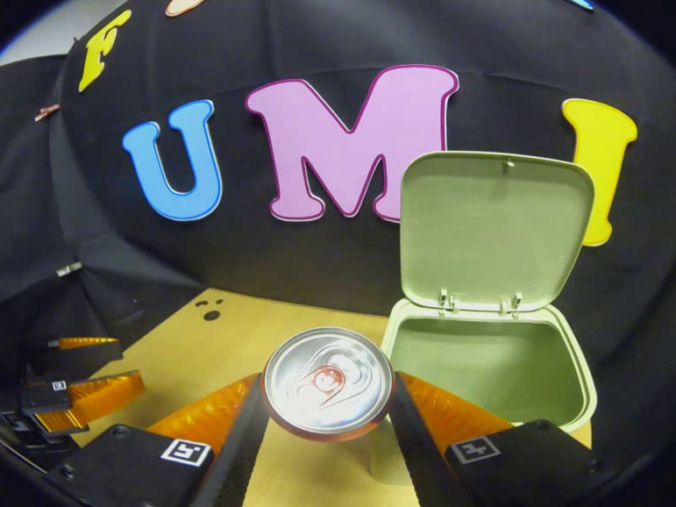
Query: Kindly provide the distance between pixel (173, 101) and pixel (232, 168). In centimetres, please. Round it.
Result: 23 centimetres
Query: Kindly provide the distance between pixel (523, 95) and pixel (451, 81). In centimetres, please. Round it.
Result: 11 centimetres
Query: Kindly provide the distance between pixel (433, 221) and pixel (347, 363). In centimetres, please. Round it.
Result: 19 centimetres
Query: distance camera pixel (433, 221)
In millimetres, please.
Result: 259 millimetres
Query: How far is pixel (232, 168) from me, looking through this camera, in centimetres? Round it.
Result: 52 centimetres
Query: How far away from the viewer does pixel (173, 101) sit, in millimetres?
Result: 427 millimetres
